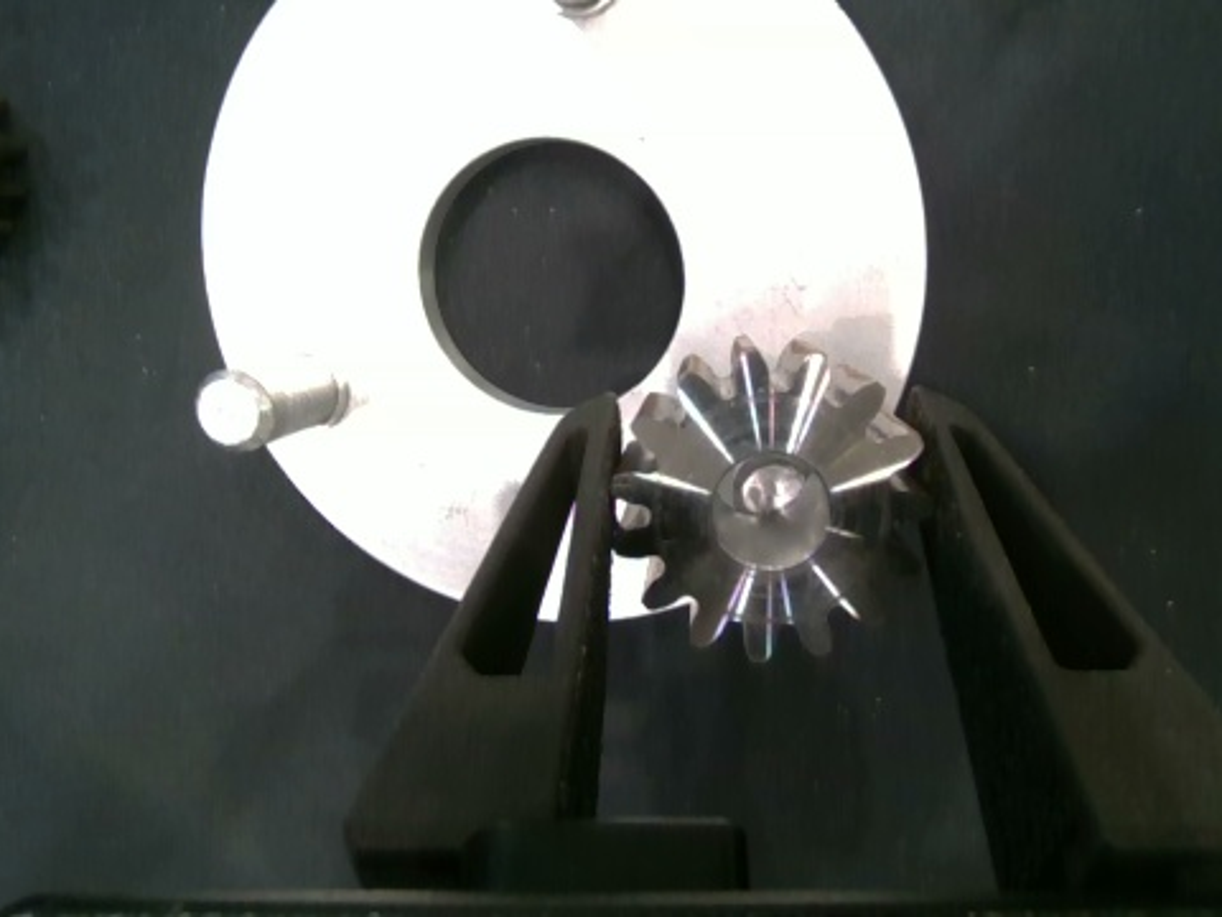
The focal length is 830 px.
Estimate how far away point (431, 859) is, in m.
0.065
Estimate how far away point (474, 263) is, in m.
0.160
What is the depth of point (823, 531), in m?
0.105
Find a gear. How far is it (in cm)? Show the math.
Position in the image: (770, 454)
Edge pixels: (731, 621), (809, 344)
Span in pixels = √((809 - 731)² + (621 - 344)²) = 288 px
True span ≈ 3.9 cm
Depth = focal length × true span / span in pixels = 830 × 3.9 / 288 = 11.2 cm
